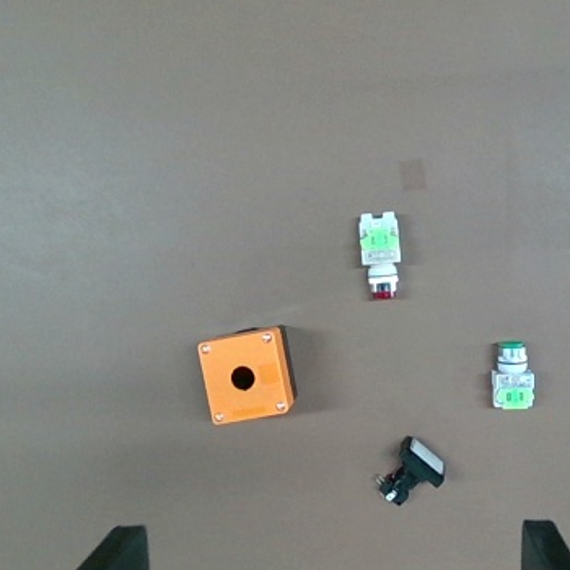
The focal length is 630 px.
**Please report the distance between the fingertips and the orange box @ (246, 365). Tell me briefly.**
426mm.

